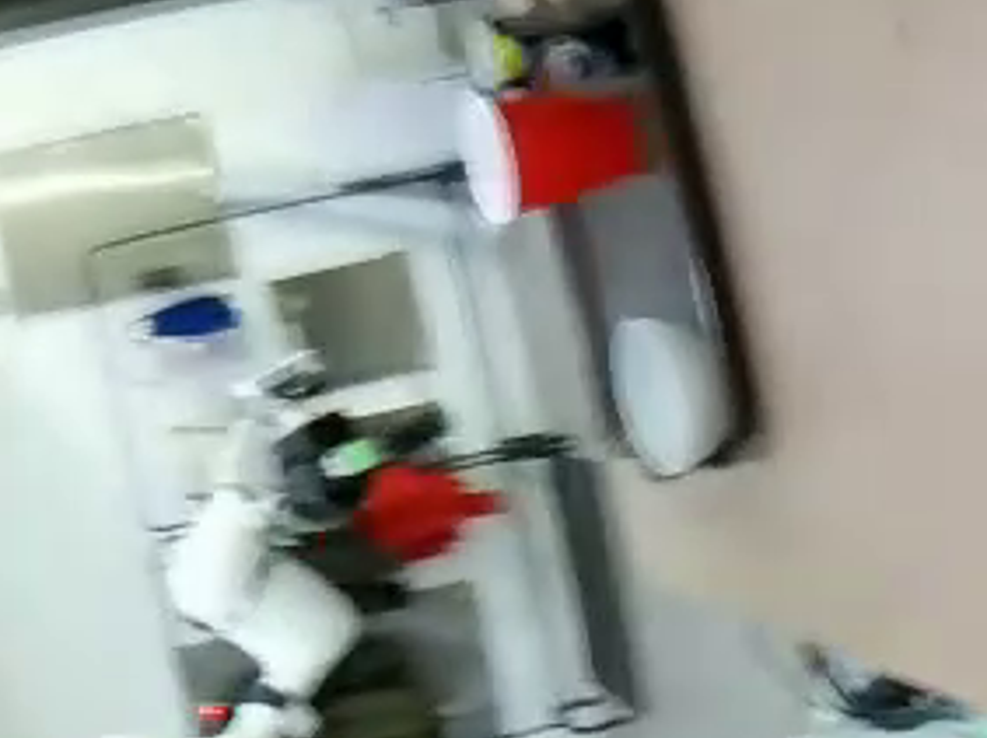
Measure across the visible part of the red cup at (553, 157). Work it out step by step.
True size ≈ 8.1 cm
Edge pixels: (553, 92), (553, 204)
Size in pixels = 204 − 92 = 112 px
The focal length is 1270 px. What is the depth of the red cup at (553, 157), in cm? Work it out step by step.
Distance from the camera = focal length × true size / size in pixels = 1270 × 8.1 / 112 = 91.8 cm
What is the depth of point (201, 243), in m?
4.14
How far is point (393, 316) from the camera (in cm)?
430.6
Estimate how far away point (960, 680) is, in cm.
64.7
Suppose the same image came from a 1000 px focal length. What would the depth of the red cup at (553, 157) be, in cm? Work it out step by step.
Distance from the camera = focal length × true size / size in pixels = 1000 × 8.1 / 112 = 72.3 cm
